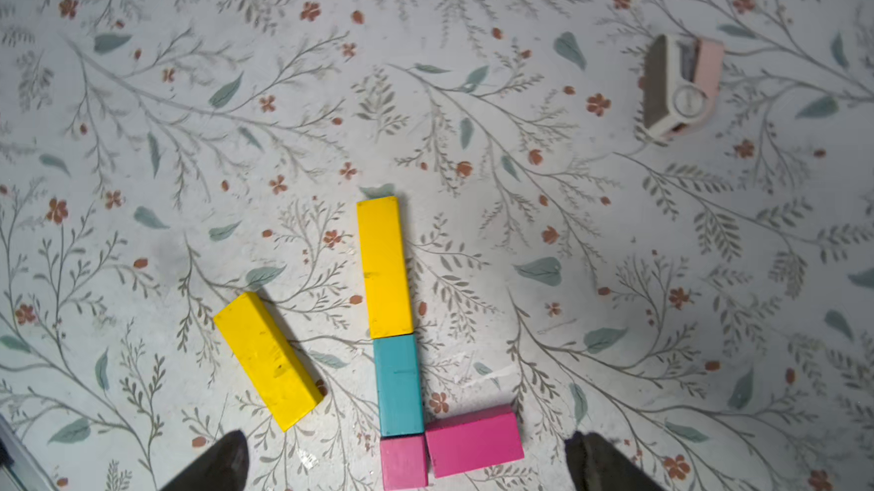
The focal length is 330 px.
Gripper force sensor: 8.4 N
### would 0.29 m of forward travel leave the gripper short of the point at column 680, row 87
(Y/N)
N

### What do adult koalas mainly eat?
Adult koalas mainly eat eucalyptus leaves.

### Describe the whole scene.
Several colored blocks in yellow, teal and pink lie on a pale surface printed with leaves, vines and small reddish flowers. A small pale and pinkish object with a round part sits near the top right. Dark, blurry gripper tips show at the bottom edge.

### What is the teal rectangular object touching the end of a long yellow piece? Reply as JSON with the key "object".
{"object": "block"}

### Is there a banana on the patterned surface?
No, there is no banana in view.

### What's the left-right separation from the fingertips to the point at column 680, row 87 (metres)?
right: 0.173

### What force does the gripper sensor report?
8.4 N

